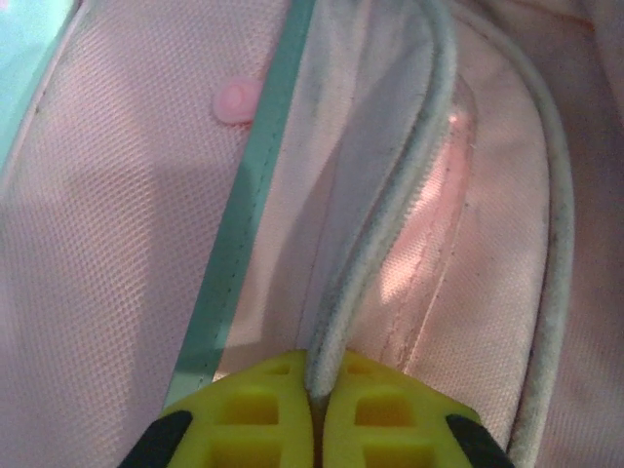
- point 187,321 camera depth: 10.1 centimeters
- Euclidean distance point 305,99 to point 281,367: 6.9 centimeters
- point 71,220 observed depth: 10.8 centimeters
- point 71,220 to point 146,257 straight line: 2.6 centimeters
